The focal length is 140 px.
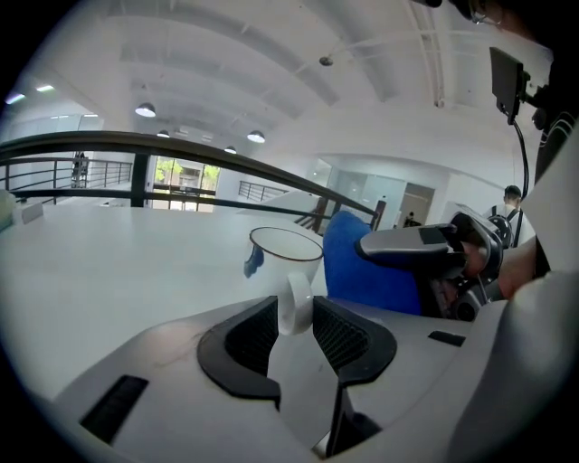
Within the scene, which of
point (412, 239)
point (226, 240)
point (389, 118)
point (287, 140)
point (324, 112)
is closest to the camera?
point (412, 239)

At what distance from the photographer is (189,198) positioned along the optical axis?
0.532m

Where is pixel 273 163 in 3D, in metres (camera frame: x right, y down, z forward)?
(-0.791, -2.789, 5.279)

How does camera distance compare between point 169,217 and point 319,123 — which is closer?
point 169,217

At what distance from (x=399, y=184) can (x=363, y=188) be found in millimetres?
1276

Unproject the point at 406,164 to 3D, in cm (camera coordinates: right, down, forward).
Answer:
(259.3, -152.4, 241.1)

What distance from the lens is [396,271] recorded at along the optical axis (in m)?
0.099

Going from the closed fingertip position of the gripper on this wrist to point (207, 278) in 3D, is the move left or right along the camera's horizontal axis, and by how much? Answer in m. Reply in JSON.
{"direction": "left", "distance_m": 0.143}

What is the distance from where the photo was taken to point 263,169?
2.264 feet

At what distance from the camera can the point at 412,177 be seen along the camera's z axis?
3248 millimetres

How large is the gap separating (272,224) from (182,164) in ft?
23.084

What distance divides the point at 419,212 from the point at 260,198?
6.262 m

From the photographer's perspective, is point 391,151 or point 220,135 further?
point 220,135

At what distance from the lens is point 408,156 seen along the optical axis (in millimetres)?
2058

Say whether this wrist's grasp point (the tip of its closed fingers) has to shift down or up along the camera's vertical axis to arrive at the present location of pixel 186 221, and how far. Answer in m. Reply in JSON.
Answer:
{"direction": "up", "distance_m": 0.084}

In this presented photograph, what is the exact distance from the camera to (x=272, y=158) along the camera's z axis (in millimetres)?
5285

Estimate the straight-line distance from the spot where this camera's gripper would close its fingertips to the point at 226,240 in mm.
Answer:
285

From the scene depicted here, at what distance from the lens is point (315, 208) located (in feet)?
10.784

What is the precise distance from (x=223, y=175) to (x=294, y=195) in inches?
215.11

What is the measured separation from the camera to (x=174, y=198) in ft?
1.598

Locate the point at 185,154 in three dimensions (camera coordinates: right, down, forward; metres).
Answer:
(-0.446, -0.318, 0.437)

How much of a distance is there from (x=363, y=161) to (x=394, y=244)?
4324mm

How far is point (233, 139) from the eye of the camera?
5663mm

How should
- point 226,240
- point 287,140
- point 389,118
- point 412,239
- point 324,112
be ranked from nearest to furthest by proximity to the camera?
point 412,239
point 226,240
point 389,118
point 324,112
point 287,140

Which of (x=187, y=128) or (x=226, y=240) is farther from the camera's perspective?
(x=187, y=128)

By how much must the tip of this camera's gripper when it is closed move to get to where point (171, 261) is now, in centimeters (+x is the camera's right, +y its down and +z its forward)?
(-21.7, 0.0, 7.8)

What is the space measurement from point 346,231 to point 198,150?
2.127ft
